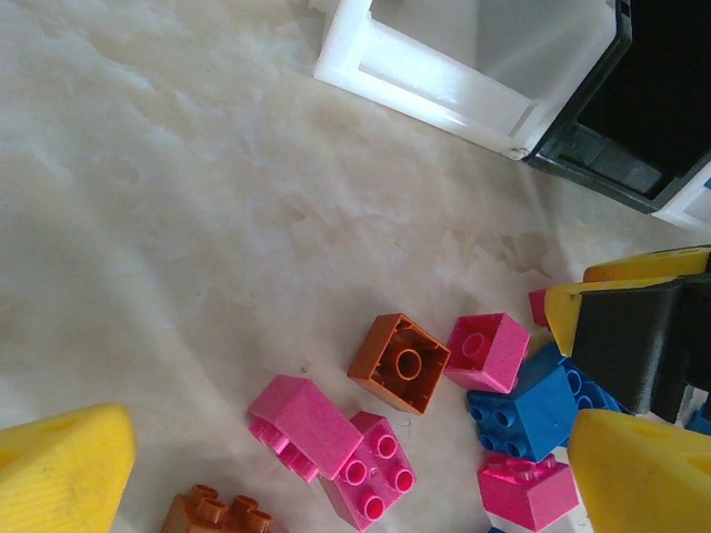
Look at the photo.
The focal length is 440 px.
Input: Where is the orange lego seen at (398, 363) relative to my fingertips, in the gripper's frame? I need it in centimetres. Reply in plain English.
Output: In the end effector's own frame, reaching the orange lego seen at (398, 363) takes a move of 2.1 cm to the right, 4.9 cm down and 8.6 cm forward.
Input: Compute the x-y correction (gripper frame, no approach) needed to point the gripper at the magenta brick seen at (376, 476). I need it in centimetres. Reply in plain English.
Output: The alignment correction needed for the magenta brick seen at (376, 476) in the gripper's own frame is 1.0 cm to the right and 7.7 cm down.
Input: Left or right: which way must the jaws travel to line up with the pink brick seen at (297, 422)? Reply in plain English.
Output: The pink brick seen at (297, 422) is positioned to the gripper's left.
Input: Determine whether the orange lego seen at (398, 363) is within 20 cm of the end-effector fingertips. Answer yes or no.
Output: yes
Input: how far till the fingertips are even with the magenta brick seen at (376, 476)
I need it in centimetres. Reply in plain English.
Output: Along the tool axis, the magenta brick seen at (376, 476) sits beyond the tool tip by 4.9 cm.
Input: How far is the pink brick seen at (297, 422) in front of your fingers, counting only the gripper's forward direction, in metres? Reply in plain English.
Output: To be level with the pink brick seen at (297, 422), the gripper must still advance 0.041 m.
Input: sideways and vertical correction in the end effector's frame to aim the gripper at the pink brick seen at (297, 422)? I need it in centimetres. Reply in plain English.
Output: To center the pink brick seen at (297, 422) on the tool axis, the gripper moves 1.8 cm to the left and 4.0 cm down.
